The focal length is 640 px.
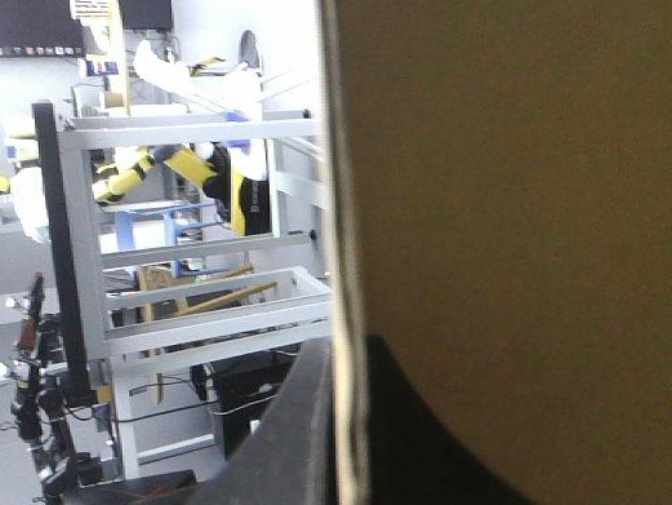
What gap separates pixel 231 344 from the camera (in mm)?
2044

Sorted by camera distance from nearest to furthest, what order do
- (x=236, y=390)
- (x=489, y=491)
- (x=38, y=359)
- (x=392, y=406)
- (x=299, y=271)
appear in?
(x=489, y=491)
(x=392, y=406)
(x=38, y=359)
(x=236, y=390)
(x=299, y=271)

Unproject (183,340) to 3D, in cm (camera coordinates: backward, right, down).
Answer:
(-185.8, -43.8, 25.2)

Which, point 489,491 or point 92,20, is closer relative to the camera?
point 489,491

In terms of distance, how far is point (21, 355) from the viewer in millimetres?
1656

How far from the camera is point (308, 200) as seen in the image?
2.80 m

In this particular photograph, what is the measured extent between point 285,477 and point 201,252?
296.1cm

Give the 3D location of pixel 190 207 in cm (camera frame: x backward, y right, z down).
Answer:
(-436.5, -99.8, -31.1)

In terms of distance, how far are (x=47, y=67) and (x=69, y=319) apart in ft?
12.29

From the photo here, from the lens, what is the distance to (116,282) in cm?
361.2

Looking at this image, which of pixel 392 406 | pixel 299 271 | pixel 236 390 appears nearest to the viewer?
pixel 392 406

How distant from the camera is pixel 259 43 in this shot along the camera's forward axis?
3419mm

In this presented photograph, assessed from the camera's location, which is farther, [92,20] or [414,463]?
[92,20]

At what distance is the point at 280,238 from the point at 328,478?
3066 millimetres

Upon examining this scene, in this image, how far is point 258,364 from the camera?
2393mm

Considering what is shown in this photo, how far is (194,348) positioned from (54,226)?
630mm

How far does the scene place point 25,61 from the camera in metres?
4.63

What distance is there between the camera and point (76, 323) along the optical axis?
1.62 metres

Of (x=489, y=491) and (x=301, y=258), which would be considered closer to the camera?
(x=489, y=491)

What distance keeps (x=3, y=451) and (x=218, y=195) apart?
176.2 cm

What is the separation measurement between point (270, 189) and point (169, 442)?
1.23 m

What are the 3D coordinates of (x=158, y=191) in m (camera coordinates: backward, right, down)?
(-4.717, -1.317, -0.451)

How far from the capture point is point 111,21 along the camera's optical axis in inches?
133.25
